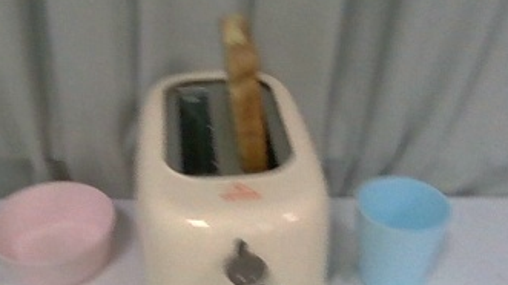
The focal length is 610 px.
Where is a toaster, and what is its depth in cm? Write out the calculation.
Position in the image: (226, 230)
Edge pixels: (138, 233), (329, 220)
Apparent size = √((329 − 138)² + (233 − 220)²) = 191 px
Physical size ≈ 12.2 cm
Distance from the camera = focal length × physical size ÷ apparent size = 610 × 12.2 ÷ 191 = 39.0 cm
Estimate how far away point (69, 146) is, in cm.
59.6
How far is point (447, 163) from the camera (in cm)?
60.5
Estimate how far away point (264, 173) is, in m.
0.41
